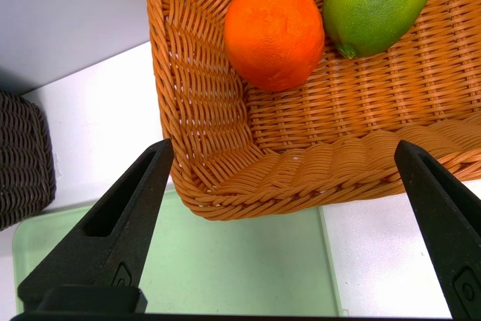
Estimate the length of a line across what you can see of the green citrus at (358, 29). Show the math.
True span ~ 5.4 cm
Endpoints: (325, 29), (409, 29)
Span in pixels = 409 - 325 = 84 px
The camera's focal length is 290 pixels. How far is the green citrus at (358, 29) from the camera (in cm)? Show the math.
Depth = focal length * true span / span in pixels = 290 * 5.4 / 84 = 18.6 cm
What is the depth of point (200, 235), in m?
0.283
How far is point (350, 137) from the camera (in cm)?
22.8
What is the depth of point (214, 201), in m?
0.183
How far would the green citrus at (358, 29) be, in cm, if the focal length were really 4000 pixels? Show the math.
Depth = focal length * true span / span in pixels = 4000 * 5.4 / 84 = 257.1 cm
